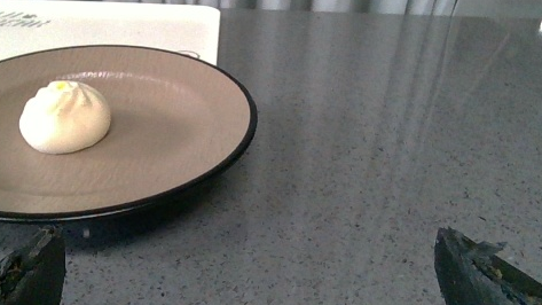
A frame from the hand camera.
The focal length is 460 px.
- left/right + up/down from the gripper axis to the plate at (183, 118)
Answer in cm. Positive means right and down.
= [-2.3, 8.7]
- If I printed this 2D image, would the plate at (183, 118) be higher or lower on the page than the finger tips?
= higher
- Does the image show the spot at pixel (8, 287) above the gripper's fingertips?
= no
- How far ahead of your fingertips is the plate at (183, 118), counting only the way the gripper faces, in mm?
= 224
